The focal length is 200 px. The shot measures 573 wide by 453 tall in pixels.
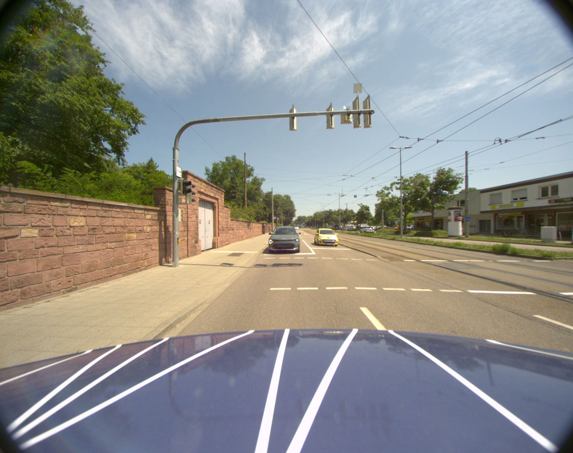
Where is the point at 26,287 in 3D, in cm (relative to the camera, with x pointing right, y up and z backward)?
(-479, -108, -369)

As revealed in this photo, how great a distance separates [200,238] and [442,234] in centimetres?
3266

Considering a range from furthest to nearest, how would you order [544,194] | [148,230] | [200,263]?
[544,194] > [200,263] > [148,230]

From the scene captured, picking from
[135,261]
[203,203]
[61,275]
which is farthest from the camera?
[203,203]

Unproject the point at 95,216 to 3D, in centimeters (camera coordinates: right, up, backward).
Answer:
(-477, 31, -500)

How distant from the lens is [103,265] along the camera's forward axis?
17.0ft

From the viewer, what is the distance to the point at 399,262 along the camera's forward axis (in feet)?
30.9

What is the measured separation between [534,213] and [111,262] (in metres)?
41.2

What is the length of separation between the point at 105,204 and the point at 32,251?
268cm

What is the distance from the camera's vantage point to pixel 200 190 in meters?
10.4

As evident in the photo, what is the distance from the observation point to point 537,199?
2339 cm

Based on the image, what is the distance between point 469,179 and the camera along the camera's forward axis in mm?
24840

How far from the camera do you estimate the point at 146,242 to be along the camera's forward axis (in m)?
6.70

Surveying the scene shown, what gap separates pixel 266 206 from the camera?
60.3m

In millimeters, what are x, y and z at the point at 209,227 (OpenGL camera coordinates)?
(-4728, 48, -12089)

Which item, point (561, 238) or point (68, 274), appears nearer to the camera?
point (68, 274)

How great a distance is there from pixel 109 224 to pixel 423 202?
3753 centimetres

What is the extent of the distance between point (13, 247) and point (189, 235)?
5789 millimetres

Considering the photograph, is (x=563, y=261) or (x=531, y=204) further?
(x=531, y=204)

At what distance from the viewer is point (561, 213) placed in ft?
77.0

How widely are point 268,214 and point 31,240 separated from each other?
2269 inches

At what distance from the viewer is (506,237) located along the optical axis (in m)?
24.0

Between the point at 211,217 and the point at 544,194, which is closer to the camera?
the point at 211,217
